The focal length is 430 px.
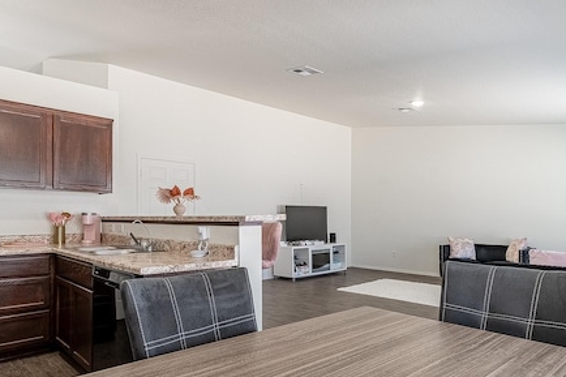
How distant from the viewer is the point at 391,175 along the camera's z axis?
8.48 meters

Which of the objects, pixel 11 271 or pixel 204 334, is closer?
pixel 204 334

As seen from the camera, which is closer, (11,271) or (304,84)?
(11,271)

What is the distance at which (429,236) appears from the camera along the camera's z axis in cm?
806

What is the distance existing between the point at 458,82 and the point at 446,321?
413 centimetres

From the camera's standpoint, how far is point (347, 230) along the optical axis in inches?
347

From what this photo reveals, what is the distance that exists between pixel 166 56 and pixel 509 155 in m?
5.81

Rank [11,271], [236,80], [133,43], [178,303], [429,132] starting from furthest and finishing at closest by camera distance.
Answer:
1. [429,132]
2. [236,80]
3. [133,43]
4. [11,271]
5. [178,303]

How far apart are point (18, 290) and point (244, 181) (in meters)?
3.76

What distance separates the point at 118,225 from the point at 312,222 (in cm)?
418

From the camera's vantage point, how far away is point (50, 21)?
3.71m

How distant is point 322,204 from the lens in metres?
8.20

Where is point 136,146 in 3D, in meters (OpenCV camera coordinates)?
(-1.75, -0.49, 5.05)

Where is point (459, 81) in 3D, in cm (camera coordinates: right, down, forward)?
(200, -122, 520)

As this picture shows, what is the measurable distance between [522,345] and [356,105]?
559 centimetres

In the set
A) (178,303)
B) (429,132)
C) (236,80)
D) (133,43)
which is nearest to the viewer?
(178,303)

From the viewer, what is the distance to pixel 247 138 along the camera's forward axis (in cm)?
666

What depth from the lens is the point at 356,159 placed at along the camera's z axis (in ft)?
29.2

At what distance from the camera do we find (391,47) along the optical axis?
14.0 feet

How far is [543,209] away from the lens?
7.21m

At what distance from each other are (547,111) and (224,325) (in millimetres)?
6396

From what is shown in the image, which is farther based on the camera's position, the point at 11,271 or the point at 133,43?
the point at 133,43

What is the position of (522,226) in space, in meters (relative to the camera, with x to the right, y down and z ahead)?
(3.83, 0.62, 7.35)
